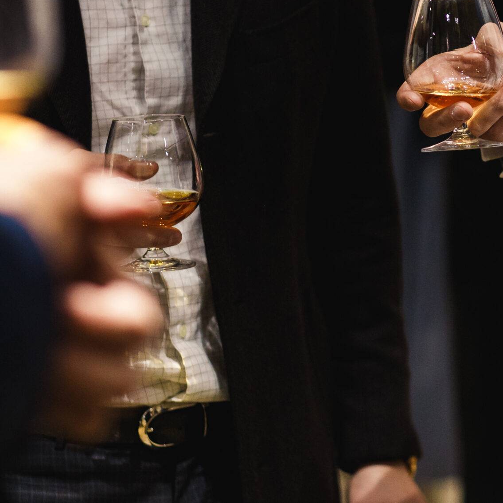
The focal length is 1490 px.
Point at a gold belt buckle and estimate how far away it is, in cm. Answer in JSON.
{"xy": [157, 412], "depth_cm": 102.6}
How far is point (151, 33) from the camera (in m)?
1.066
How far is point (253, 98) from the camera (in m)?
1.073
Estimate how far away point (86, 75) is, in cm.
102.7
